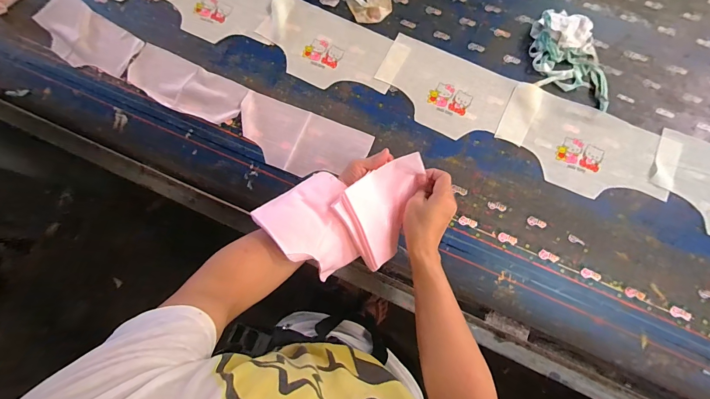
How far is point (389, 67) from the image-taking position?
70.1cm

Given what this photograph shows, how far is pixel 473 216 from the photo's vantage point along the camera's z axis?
0.630 meters

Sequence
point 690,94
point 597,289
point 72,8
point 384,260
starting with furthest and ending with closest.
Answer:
point 72,8 → point 690,94 → point 597,289 → point 384,260

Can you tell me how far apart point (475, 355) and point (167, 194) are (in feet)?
2.049

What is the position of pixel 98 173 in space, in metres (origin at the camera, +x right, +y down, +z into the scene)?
(-0.844, -0.087, 1.106)

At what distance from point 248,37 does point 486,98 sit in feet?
1.715

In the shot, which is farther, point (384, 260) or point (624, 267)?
point (624, 267)

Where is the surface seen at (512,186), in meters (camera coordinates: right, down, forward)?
(0.297, -0.025, 0.636)

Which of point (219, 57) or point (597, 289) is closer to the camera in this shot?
point (597, 289)

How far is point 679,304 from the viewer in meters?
0.576

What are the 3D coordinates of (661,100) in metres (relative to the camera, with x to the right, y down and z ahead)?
(0.600, -0.194, 0.659)

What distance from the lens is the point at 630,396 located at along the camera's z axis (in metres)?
0.575

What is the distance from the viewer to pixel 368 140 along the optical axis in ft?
2.190

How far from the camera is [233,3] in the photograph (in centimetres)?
75.5

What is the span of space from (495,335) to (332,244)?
0.350m

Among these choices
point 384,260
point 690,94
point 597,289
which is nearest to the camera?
point 384,260

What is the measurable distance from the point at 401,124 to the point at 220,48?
0.433 meters

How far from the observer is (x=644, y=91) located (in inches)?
26.23

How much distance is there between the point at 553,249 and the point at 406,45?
496 millimetres

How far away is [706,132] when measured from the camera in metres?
0.639

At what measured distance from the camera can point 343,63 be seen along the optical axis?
2.333 ft

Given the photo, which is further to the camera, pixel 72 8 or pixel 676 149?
pixel 72 8

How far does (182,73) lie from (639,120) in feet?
3.043
